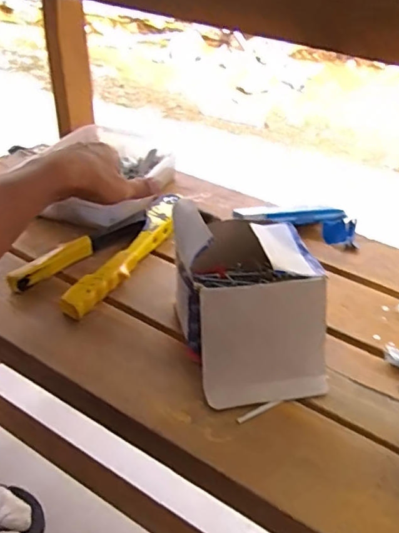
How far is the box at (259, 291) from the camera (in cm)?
44.7
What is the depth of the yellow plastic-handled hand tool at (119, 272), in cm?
54.9
